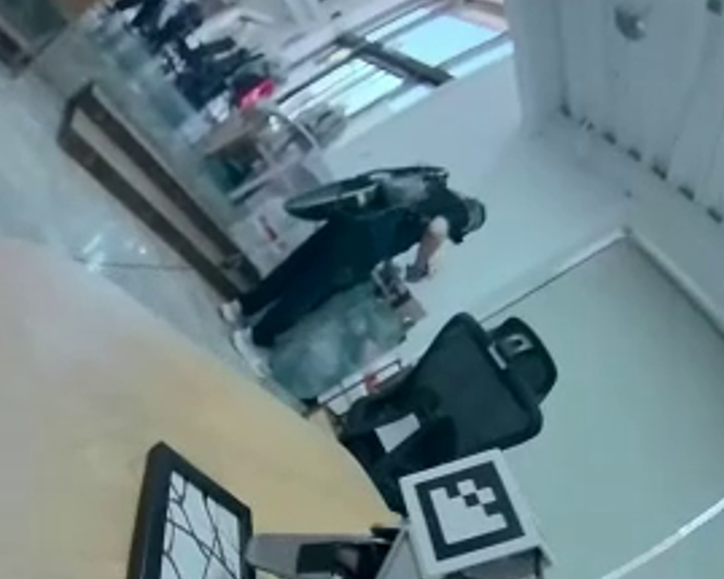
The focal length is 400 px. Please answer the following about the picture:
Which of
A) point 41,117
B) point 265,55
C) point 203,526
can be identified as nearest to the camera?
point 203,526

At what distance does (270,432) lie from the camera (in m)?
0.503

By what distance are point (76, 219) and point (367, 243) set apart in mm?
1229

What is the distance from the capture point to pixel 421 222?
203.8cm

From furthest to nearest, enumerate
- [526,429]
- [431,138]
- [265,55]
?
[265,55]
[431,138]
[526,429]

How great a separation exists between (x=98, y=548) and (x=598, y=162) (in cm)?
349.6

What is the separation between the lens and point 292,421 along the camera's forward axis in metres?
0.603

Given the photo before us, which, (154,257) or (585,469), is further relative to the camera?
(585,469)

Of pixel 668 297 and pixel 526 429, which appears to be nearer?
pixel 526 429

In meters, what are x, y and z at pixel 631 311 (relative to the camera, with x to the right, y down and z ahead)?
(1.687, 0.044, 2.439)

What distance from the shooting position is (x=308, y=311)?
208.5 cm

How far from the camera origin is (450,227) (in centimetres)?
209.4

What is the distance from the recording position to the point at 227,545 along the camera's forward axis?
9.59 inches

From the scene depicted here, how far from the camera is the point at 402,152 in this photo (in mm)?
3712

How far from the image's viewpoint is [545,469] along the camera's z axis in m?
2.061

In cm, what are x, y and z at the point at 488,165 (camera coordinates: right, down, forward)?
(97.2, -98.1, 328.3)

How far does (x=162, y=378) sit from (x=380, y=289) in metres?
1.875

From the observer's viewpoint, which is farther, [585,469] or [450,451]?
[585,469]

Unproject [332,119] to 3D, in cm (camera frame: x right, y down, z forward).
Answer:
(-20.3, -131.7, 324.1)

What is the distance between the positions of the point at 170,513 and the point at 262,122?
3888 mm

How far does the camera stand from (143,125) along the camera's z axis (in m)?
2.112

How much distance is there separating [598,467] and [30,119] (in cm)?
315.3

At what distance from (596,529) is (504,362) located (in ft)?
4.515
